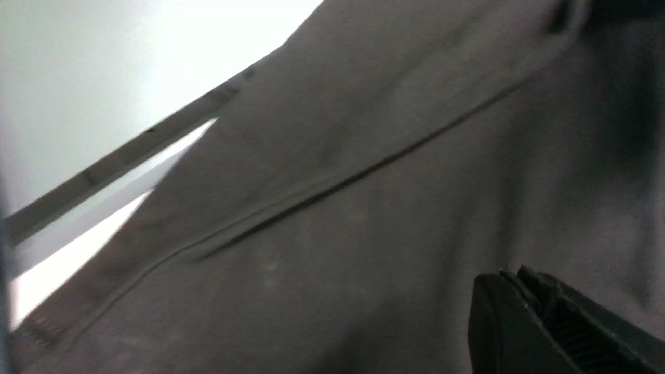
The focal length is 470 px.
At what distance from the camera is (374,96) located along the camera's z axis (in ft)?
0.678

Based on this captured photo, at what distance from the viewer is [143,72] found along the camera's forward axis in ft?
0.634

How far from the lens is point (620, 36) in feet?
0.741

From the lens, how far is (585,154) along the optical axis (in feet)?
0.716

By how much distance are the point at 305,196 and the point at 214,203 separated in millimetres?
37

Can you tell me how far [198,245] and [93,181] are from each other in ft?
0.159

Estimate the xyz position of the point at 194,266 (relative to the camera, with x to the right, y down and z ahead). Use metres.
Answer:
(-0.056, 0.030, 0.190)

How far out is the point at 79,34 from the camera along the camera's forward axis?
0.191 metres

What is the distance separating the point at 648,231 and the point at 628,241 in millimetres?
11

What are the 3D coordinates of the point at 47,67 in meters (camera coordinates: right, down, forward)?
(-0.115, -0.050, 0.188)

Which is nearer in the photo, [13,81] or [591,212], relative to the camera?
[13,81]

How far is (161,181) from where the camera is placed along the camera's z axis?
18.9 cm

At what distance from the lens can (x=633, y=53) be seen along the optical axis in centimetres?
22.6

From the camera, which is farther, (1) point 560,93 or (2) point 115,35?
(1) point 560,93

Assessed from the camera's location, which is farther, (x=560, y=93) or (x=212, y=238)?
(x=560, y=93)

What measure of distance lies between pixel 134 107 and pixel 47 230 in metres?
0.059

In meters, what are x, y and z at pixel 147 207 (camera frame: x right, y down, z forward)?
(-0.074, 0.006, 0.186)

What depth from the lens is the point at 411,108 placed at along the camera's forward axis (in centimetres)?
20.8

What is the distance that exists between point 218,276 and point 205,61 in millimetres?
90

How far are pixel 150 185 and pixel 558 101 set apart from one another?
18.5 cm

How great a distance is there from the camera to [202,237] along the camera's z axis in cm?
18.9
